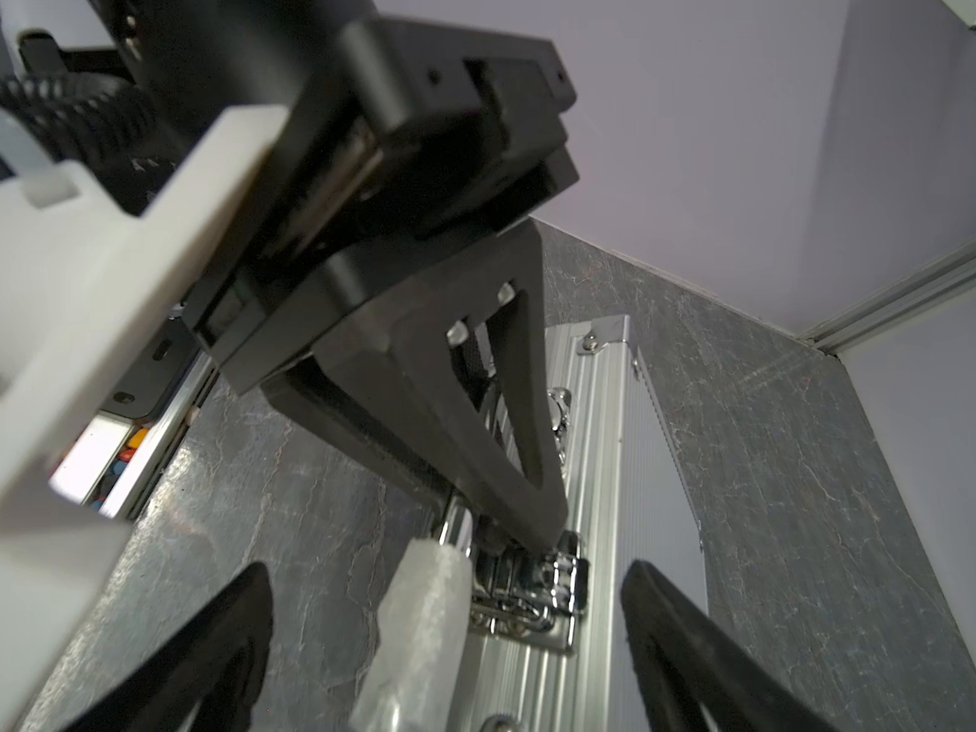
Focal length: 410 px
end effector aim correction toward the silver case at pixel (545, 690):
right: 25 mm, then down: 25 mm
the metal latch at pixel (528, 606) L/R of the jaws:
right
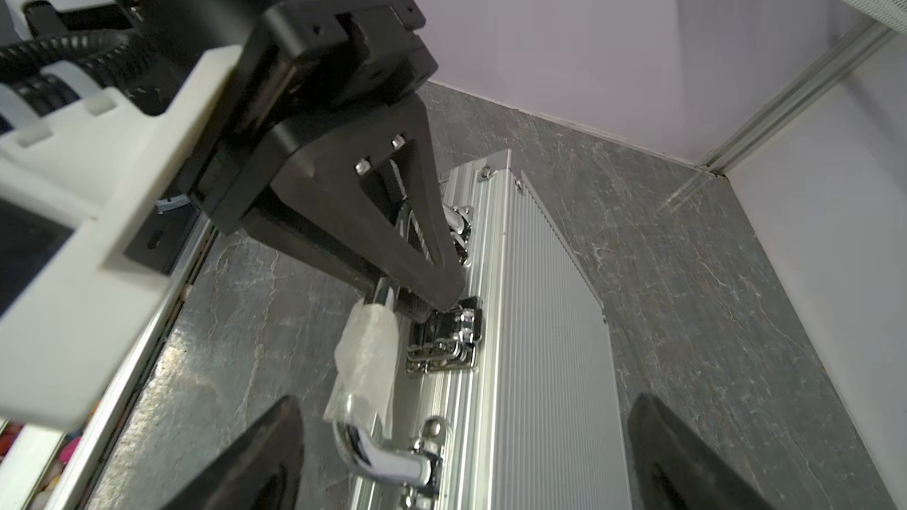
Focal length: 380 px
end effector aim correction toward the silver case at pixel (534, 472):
right: 28 mm, then down: 68 mm
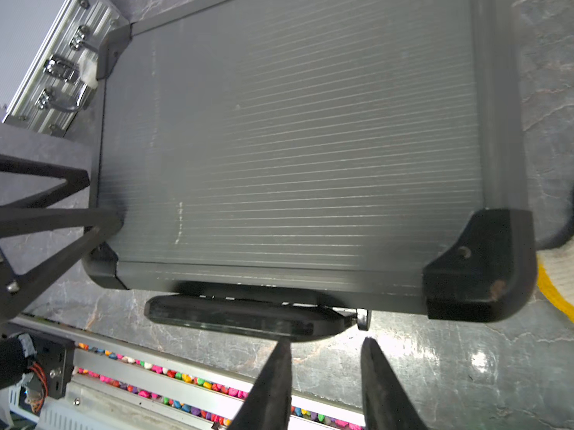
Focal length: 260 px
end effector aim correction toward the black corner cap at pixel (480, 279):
right: 64 mm, then up: 15 mm
